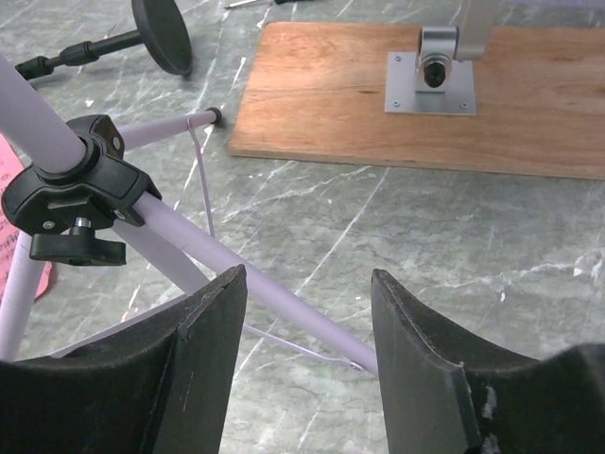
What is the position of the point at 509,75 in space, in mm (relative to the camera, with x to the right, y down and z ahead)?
(241, -176, 461)

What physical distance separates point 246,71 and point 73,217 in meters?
0.41

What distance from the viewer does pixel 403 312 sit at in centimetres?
9.8

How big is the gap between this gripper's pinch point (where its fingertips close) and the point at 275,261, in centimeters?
25.5

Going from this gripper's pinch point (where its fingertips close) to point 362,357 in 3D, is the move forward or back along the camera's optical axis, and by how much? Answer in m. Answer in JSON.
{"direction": "forward", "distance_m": 0.070}

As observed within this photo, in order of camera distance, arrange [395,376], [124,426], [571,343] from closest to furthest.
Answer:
[124,426]
[395,376]
[571,343]

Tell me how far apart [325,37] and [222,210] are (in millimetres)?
273

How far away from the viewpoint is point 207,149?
0.48 m

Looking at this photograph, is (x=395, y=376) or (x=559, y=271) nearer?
(x=395, y=376)

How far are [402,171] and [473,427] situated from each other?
15.68 inches

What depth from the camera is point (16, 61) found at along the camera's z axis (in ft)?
1.97

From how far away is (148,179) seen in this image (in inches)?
7.02

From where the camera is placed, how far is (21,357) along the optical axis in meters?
0.39

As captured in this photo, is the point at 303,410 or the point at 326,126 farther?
the point at 326,126

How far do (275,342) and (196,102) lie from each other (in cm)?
31.9

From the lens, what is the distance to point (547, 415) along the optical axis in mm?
37

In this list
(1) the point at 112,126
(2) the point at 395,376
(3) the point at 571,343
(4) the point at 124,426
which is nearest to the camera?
(4) the point at 124,426

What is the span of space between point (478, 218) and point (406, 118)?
137 mm

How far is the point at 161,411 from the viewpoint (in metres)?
0.07

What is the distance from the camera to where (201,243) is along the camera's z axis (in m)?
0.20

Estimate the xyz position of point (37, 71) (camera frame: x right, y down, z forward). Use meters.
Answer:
(-0.345, -0.203, 0.545)

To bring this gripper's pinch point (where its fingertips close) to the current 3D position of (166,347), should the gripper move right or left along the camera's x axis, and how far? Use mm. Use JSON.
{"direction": "left", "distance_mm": 27}

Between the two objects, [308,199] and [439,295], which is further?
[308,199]

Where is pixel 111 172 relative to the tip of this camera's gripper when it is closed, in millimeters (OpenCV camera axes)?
(-82, -41, 26)

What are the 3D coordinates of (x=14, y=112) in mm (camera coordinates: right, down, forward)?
(-102, -41, 150)

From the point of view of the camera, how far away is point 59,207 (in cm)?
17.3
